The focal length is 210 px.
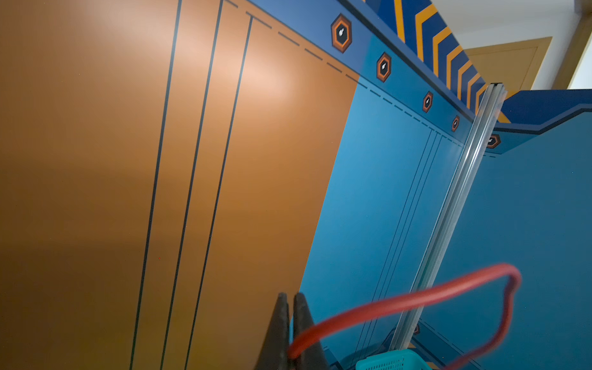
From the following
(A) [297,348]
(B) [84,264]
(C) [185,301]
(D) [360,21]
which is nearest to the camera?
(A) [297,348]

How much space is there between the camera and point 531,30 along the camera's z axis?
1728 mm

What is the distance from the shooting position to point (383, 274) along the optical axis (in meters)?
0.66

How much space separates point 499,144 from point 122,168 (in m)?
0.94

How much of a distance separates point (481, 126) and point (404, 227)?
403 millimetres

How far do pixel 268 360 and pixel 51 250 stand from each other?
0.27 meters

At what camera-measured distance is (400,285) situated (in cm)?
75.6

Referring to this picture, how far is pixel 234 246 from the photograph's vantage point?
32.5cm

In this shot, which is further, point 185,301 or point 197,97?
point 185,301

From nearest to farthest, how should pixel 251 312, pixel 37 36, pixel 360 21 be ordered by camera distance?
1. pixel 37 36
2. pixel 360 21
3. pixel 251 312

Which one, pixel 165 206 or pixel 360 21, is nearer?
pixel 165 206

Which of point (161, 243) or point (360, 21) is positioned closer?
point (161, 243)

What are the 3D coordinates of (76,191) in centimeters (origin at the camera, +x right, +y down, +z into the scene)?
(-21.1, 0.6, 20.3)

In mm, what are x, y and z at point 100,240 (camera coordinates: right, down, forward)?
(-208, 55, 226)

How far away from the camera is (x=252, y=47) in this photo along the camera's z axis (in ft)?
0.85

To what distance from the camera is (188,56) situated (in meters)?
0.22

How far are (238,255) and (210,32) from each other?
10.94 inches

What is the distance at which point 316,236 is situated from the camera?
1.415ft

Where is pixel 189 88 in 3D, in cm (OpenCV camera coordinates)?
(-11.6, -9.9, 23.2)

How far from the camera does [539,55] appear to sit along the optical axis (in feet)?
5.54

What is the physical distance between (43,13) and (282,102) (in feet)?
0.74

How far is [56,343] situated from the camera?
0.23 metres

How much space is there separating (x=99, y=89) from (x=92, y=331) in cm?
25.4
